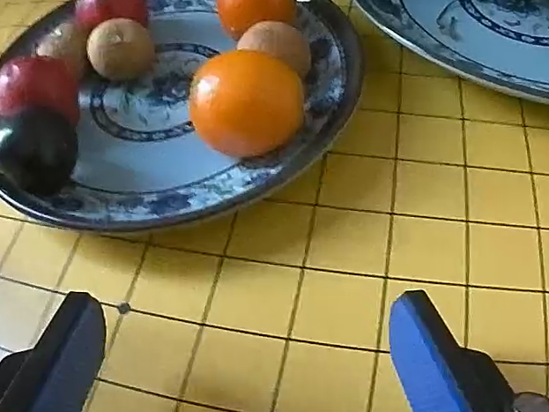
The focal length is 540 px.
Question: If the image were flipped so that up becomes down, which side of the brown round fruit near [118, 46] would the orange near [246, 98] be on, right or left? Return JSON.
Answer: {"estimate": "right"}

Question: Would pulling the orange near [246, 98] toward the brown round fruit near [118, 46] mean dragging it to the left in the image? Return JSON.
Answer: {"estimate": "yes"}

